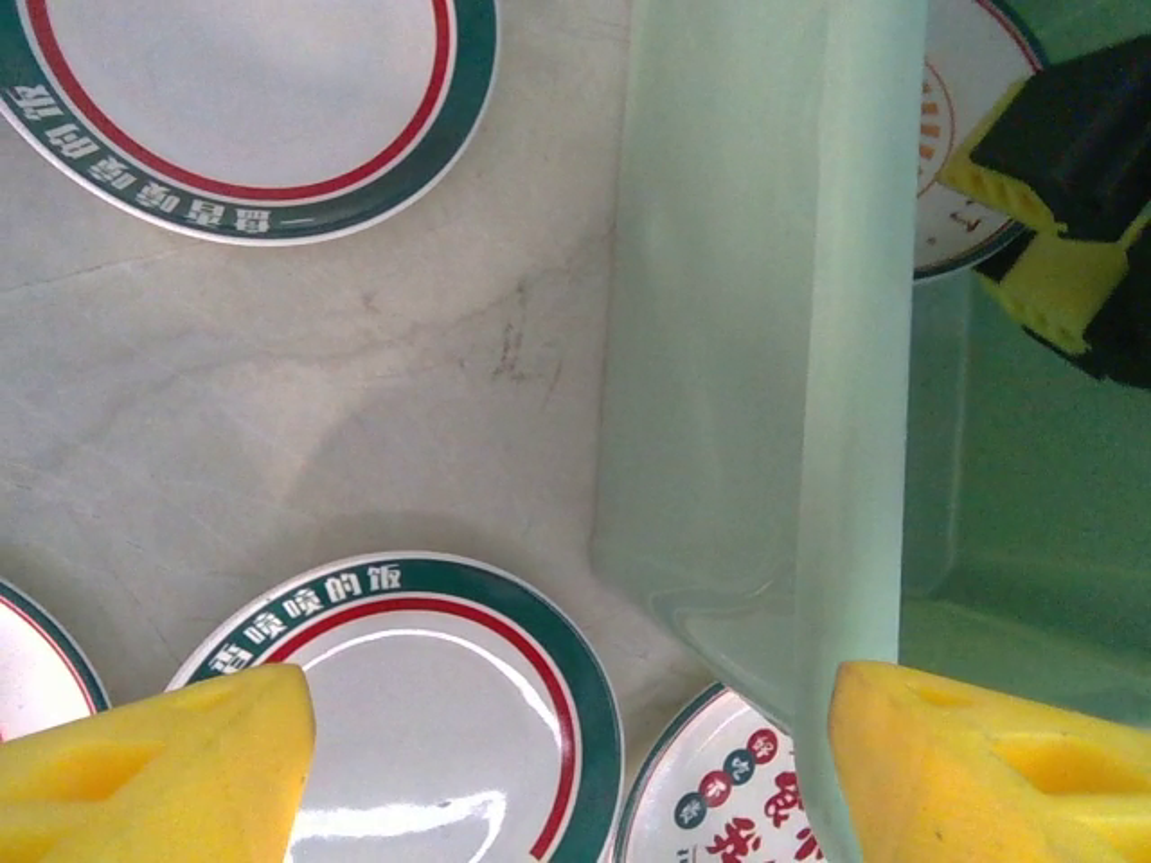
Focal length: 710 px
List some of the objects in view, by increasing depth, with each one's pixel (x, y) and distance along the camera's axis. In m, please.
- white plate: [227, 121]; 0.262 m
- white plate: [461, 714]; 0.292 m
- white plate: [718, 784]; 0.328 m

